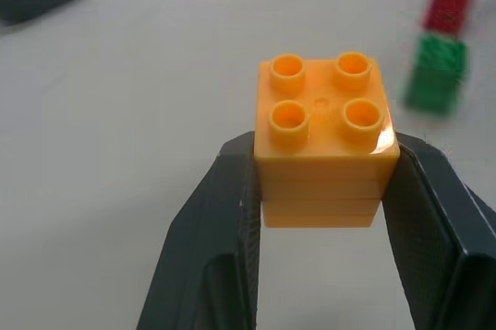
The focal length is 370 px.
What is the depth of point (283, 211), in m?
0.10
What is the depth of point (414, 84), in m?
0.24
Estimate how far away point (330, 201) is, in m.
0.09
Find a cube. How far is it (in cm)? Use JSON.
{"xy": [322, 135], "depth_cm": 8.2}
